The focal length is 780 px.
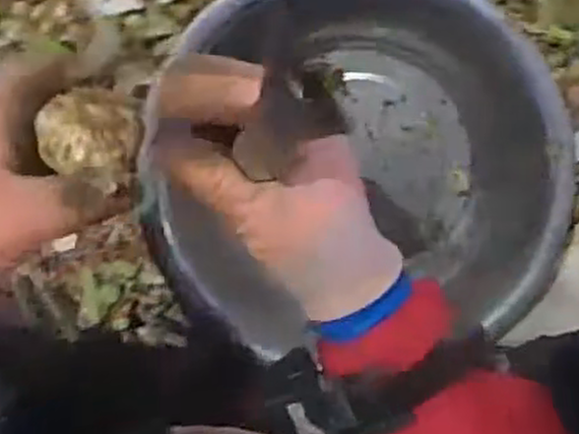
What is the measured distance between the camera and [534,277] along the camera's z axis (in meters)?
0.58

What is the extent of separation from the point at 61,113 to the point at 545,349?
38.7 centimetres

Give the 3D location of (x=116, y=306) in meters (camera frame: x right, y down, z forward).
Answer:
(-0.149, 0.078, 0.704)

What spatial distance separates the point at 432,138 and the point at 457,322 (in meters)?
0.16

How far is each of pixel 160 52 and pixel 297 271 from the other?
0.34 m

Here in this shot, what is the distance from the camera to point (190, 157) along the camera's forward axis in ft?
1.26

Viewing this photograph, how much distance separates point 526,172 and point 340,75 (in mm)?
172

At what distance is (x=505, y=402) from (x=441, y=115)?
1.013 ft

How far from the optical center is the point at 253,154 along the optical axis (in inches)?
14.62

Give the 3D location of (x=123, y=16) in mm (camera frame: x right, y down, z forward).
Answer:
(-132, -163, 639)

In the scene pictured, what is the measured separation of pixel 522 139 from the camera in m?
0.57

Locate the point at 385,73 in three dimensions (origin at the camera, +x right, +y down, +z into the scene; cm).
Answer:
(8.0, -12.0, 63.7)

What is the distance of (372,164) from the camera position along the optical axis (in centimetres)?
65.0

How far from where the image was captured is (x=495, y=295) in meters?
0.61

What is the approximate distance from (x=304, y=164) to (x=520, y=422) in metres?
0.17

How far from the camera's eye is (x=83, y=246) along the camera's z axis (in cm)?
71.2

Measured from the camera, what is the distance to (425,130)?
640 mm

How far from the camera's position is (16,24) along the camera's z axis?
0.64 meters
